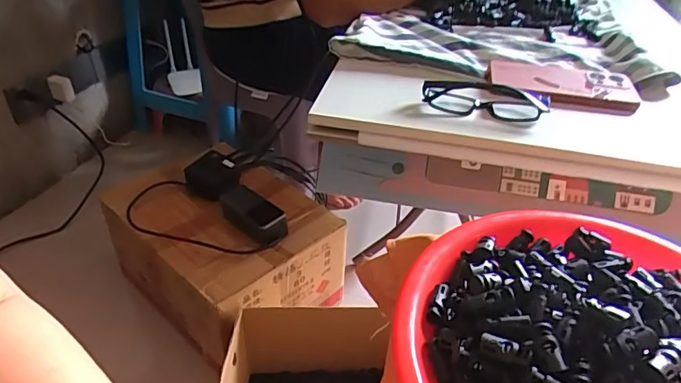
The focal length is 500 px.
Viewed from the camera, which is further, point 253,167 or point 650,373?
point 253,167

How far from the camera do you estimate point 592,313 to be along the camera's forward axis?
0.898ft

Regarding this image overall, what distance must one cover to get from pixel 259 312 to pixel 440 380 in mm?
505

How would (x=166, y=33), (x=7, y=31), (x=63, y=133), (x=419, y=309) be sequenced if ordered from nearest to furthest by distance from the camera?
(x=419, y=309)
(x=7, y=31)
(x=63, y=133)
(x=166, y=33)

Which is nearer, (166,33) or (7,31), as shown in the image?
(7,31)

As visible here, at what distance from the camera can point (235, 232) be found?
33.38 inches

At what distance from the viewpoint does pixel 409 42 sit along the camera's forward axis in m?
0.676

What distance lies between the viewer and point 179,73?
1.428 meters

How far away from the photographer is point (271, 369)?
32.90 inches

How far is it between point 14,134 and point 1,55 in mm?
181

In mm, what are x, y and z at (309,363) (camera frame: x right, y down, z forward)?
(-51, 284, 819)

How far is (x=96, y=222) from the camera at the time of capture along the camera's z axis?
1164 mm

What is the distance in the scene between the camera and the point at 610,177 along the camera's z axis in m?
0.509

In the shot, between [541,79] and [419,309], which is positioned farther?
[541,79]

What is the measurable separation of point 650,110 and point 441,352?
49.2 centimetres

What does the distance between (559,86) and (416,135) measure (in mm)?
212

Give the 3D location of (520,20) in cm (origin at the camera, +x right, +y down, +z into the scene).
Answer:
(29.7, -28.2, 81.7)

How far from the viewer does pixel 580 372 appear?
0.254 metres

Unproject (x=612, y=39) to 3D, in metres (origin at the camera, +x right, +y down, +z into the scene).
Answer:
(0.406, -0.226, 0.737)

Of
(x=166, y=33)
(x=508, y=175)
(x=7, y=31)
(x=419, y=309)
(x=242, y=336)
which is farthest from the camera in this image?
(x=166, y=33)

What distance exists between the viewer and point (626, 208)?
60.6cm

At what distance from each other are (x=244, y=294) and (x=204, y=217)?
0.596 feet

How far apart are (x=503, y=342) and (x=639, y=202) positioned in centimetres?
43.4
